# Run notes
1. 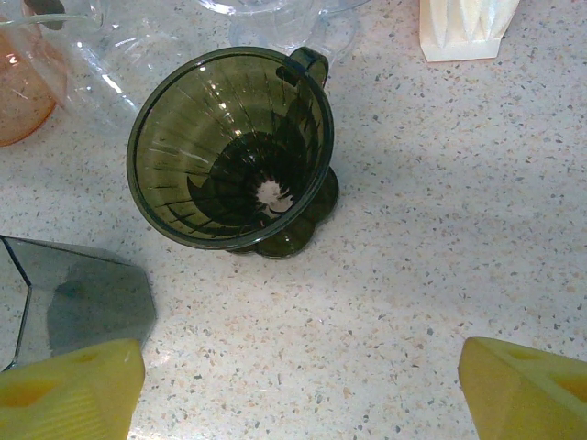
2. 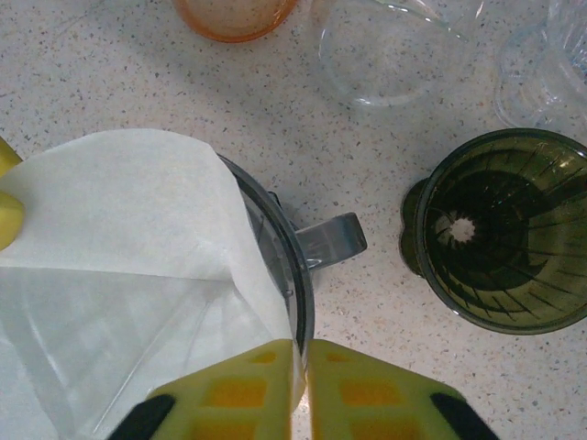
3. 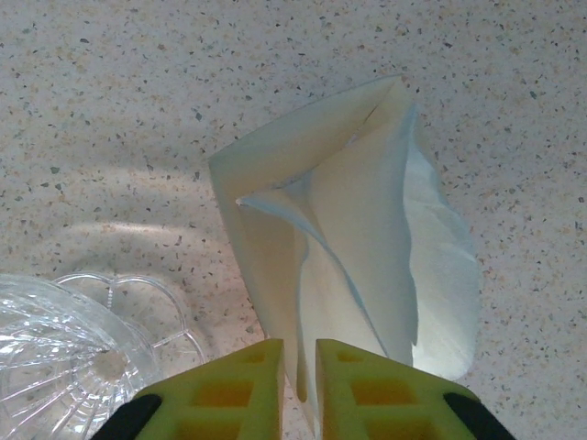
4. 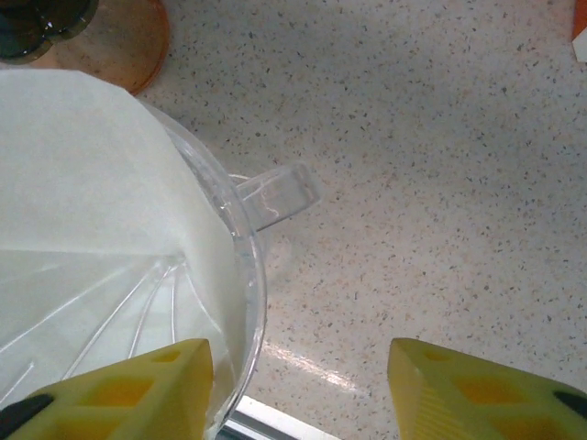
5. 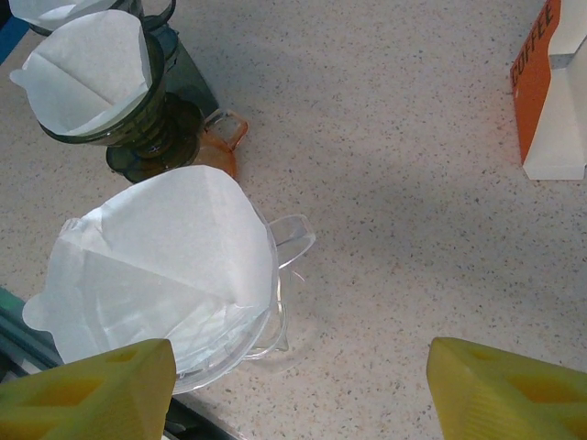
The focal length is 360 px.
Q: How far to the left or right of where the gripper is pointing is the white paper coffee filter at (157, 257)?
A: left by 7 cm
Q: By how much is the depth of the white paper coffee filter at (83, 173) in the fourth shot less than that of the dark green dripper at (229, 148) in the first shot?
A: 13 cm
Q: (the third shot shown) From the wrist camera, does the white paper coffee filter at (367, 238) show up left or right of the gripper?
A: right
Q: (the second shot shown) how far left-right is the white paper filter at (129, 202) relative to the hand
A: left by 6 cm
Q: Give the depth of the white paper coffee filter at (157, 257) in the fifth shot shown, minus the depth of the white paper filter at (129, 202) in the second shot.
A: 7 cm
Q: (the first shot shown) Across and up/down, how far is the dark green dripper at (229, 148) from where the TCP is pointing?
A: left by 4 cm; up by 1 cm
